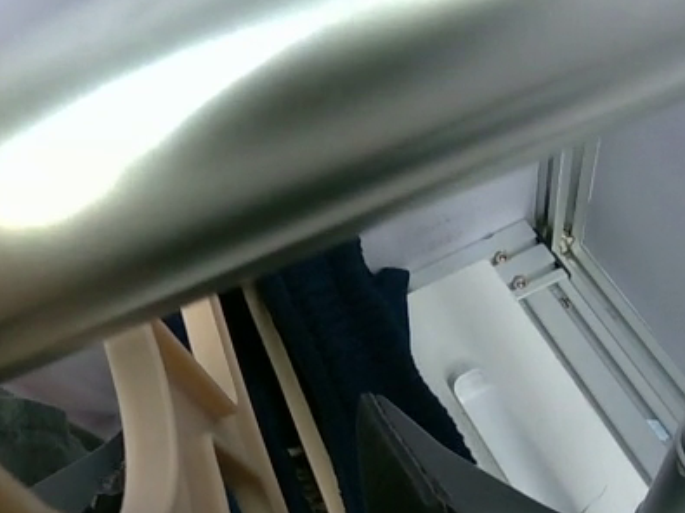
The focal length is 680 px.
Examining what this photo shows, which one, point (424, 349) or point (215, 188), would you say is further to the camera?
point (424, 349)

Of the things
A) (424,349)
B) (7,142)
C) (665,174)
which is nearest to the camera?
(7,142)

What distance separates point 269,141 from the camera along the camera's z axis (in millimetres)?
71

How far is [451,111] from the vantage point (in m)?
0.07

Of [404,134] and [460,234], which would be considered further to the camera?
[460,234]

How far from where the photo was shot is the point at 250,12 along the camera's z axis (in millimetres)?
71

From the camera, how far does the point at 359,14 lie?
0.07m

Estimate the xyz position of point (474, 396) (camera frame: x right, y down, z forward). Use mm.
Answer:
(97, 104, 507)

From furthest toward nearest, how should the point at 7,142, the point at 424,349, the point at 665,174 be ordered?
the point at 424,349 → the point at 665,174 → the point at 7,142

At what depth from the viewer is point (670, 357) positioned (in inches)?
21.18

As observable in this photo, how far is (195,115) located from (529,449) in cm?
46.0

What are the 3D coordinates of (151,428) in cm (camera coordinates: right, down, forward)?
(-2.7, 2.4, 9.3)

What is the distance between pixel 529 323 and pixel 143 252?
51.3 cm

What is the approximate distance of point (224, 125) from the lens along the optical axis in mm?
69

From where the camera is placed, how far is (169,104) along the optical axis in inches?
2.67

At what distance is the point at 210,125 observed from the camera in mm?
69

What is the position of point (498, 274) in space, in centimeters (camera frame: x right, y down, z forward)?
(13.0, 1.6, 58.7)

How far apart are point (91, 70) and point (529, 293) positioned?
1.791 feet

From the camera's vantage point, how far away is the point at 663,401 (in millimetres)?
518

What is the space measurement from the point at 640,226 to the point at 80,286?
0.51m

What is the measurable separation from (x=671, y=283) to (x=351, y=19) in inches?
19.52

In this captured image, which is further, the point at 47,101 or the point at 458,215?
the point at 458,215
